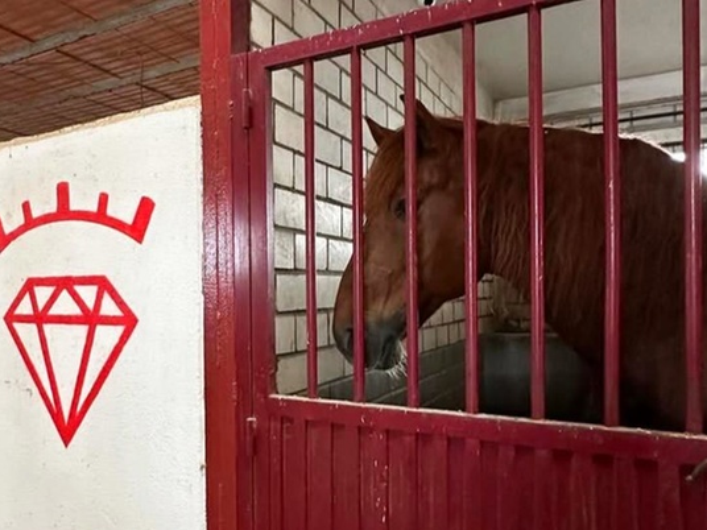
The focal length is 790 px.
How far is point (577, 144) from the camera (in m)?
2.28
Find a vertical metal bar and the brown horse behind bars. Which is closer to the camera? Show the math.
Vertical metal bar: at (536, 216), depth ≈ 187.8 cm
Brown horse behind bars: at (579, 264), depth ≈ 228.1 cm
Comparison: 187.8 < 228.1
Closer: vertical metal bar
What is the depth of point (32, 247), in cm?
286.7
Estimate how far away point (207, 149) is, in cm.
237.3
